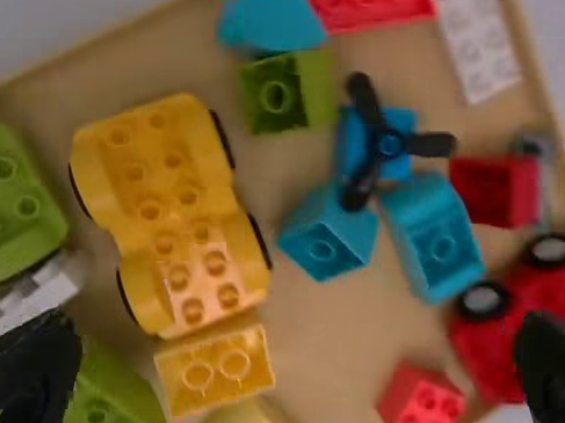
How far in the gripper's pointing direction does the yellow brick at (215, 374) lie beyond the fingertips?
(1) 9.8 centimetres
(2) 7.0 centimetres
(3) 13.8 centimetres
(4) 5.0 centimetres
2
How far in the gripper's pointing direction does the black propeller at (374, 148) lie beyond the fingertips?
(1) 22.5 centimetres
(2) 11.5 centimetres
2
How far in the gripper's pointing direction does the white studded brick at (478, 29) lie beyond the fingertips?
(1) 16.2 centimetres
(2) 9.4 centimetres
1
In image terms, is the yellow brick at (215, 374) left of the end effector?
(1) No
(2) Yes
2
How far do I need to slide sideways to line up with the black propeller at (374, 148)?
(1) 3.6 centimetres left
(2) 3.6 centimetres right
2
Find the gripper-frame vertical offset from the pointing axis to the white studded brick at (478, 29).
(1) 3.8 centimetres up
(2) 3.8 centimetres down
1
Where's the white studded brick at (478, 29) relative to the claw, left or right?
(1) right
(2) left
1
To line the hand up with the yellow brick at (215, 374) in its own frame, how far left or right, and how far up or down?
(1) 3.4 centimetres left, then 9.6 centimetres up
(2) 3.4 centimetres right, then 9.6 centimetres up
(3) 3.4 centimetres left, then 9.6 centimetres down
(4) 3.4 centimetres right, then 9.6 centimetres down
3
